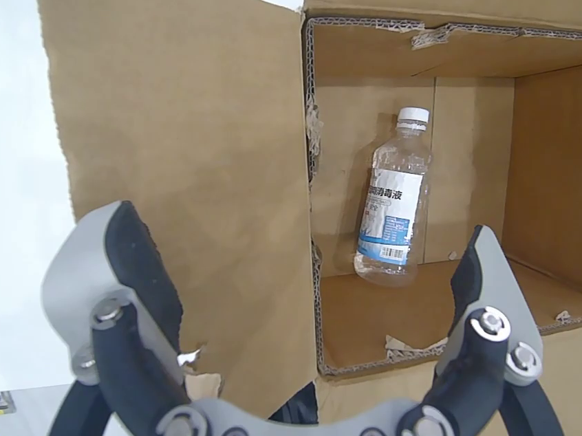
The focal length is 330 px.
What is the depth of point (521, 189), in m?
0.39
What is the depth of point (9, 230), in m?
0.30
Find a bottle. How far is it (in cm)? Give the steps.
Location: (385, 258)
Edge pixels: (382, 284), (415, 107)
Size in pixels = sqrt((415 - 382)^2 + (284 - 107)^2) = 180 px
Real size ≈ 18.1 cm
Distance = focal length * real size / size in pixels = 330 * 18.1 / 180 = 33.2 cm
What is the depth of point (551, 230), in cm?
35.5
